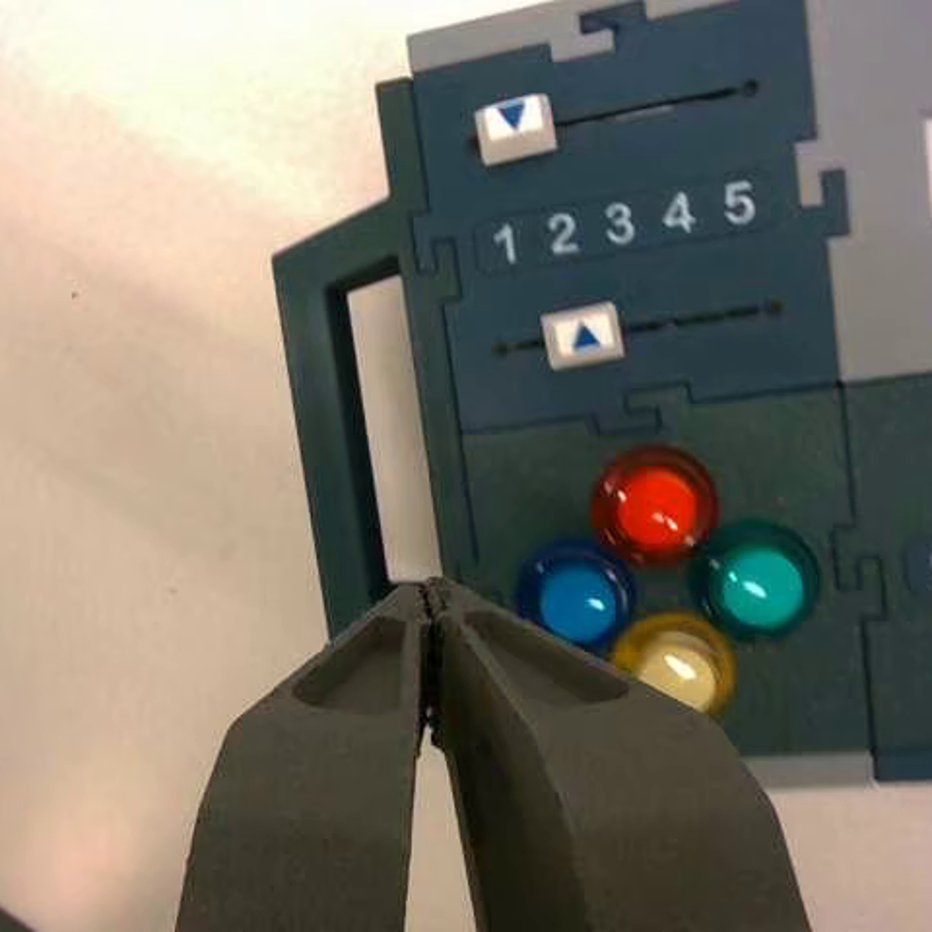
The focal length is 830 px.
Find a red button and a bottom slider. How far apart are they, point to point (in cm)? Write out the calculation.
Red button: pixel (655, 505), depth ≈ 21.5 cm
Bottom slider: pixel (585, 334), depth ≈ 20.8 cm
Gap in the image plane ≈ 4.8 cm
Depth gap = 21.5 - 20.8 = 0.7 cm
Distance = sqrt(gap in the image plane^2 + depth gap^2) = sqrt(4.8^2 + 0.7^2) = 4.9 cm
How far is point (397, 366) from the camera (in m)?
0.320
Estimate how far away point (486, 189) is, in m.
0.223
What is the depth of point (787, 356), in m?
0.213
